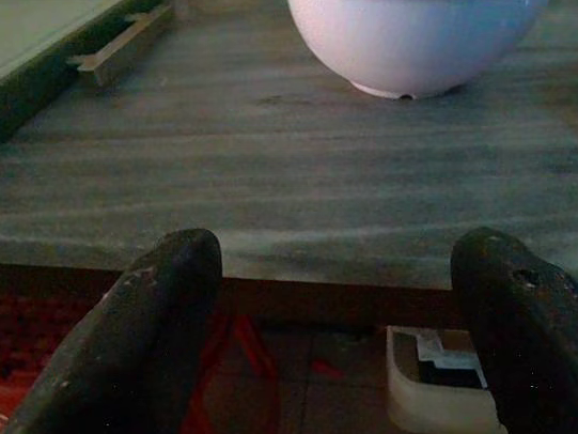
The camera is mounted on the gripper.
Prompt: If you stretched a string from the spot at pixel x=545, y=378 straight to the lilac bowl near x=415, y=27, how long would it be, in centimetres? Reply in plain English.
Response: The estimated distance from the lilac bowl near x=415, y=27 to the spot at pixel x=545, y=378 is 18.1 centimetres.

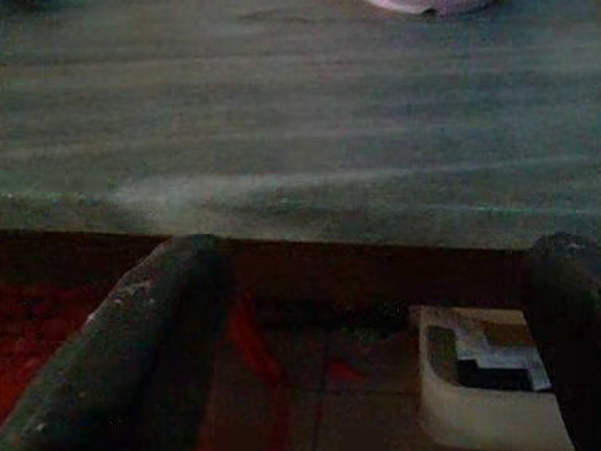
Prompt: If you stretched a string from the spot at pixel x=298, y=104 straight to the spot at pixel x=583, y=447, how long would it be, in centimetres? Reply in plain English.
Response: The estimated distance from the spot at pixel x=583, y=447 to the spot at pixel x=298, y=104 is 14.7 centimetres.

